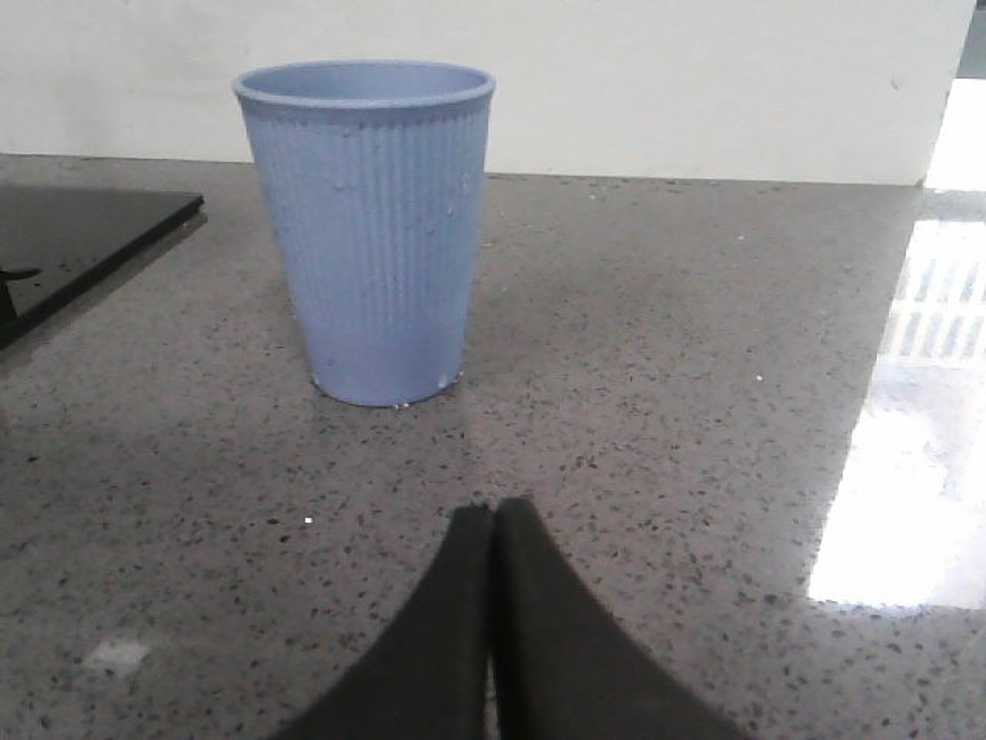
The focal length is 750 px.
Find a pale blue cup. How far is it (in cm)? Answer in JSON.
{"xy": [368, 232], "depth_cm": 23.2}
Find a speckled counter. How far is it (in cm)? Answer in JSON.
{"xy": [680, 387], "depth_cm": 28.7}
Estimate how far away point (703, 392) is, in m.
0.28
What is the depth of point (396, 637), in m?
0.08
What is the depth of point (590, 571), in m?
0.20
